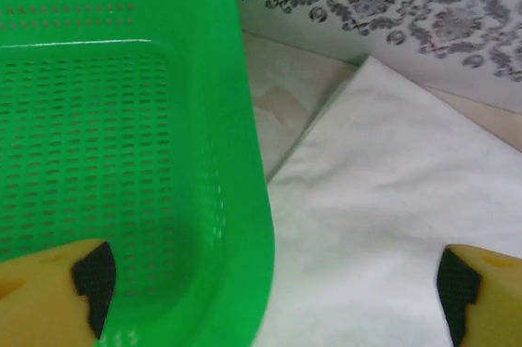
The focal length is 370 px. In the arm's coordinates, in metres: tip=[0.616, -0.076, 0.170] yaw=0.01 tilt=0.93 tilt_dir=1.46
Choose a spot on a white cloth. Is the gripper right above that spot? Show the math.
White cloth: pixel (393, 179)
Spot straight below the gripper: (253, 276)
Gap right in the image ≈ 0.110 m
Gap up in the image ≈ 0.074 m
Image right, in the arm's axes = (cos(yaw), sin(yaw)) = (cos(0.01), sin(0.01)) = (1.000, 0.010)
Image up, in the arm's axes = (-sin(yaw), cos(yaw)) = (-0.010, 1.000)
Move = gap right * image right + gap up * image up = 0.110 * (1.000, 0.010) + 0.074 * (-0.010, 1.000) = (0.109, 0.075) m
New position = tip + move = (0.616, -0.076) + (0.109, 0.075) = (0.725, -0.001) m
Distance to move = sqrt(0.109^2 + 0.075^2) = 0.132 m
Lined up (within 0.02 m)? 0.132 >= 0.02, so no
